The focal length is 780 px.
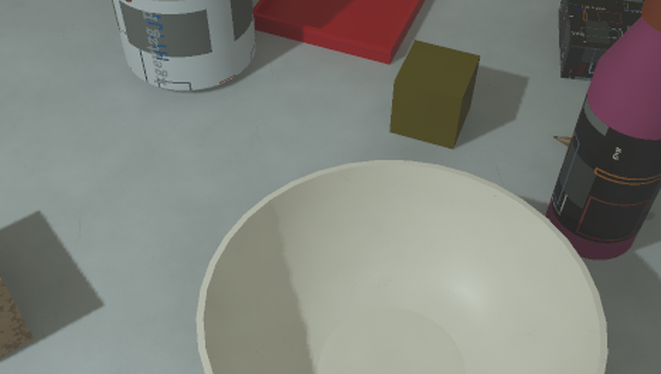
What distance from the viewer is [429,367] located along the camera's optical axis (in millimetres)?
375

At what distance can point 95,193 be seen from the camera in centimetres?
45.6

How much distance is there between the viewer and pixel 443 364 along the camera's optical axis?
14.82 inches

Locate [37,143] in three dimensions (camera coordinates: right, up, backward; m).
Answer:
(-0.181, 0.026, -0.484)

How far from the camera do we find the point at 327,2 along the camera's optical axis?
0.58 meters

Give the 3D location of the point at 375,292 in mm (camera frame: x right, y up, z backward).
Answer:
(24, -55, -403)

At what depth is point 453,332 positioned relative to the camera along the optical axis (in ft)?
1.27

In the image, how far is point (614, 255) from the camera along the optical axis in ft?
1.39

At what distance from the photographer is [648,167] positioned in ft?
1.22

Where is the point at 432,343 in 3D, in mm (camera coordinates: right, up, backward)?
(51, -78, -384)

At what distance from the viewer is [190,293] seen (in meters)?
0.41

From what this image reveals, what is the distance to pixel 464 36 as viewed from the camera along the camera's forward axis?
560 millimetres
